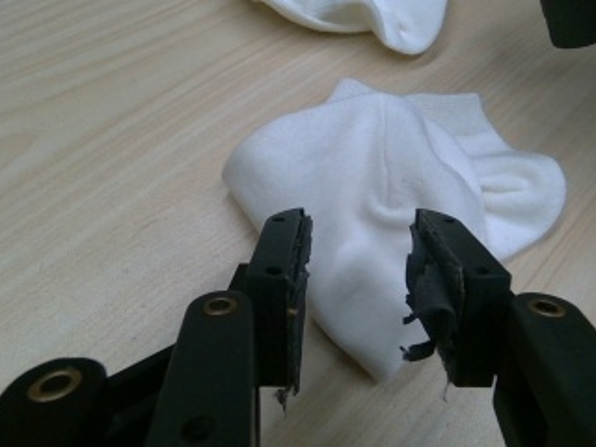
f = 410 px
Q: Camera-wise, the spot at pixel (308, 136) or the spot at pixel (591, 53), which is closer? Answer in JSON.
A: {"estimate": "spot at pixel (308, 136)"}
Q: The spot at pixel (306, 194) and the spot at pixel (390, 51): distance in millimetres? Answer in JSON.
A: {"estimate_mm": 111}
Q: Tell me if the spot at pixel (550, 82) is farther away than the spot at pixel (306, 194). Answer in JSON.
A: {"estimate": true}
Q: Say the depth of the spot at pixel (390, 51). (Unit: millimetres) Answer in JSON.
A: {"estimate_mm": 187}
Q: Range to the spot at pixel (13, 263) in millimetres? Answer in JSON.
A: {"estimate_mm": 129}
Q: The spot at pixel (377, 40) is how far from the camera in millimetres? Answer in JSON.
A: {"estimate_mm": 190}
